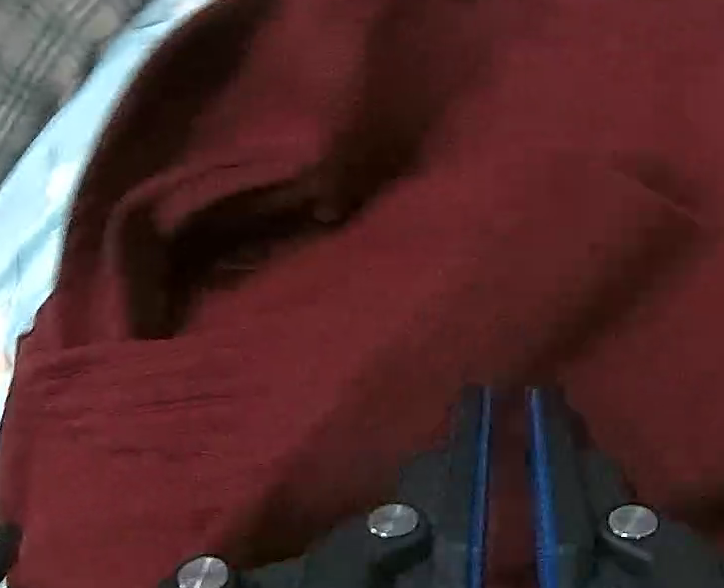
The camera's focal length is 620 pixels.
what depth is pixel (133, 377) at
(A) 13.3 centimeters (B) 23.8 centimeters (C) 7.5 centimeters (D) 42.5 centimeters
B

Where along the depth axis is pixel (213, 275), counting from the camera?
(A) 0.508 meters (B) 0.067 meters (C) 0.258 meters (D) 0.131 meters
C

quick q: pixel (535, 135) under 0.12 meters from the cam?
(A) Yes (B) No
B

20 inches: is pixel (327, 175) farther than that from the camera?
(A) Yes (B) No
B

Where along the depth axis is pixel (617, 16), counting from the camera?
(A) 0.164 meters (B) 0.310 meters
A

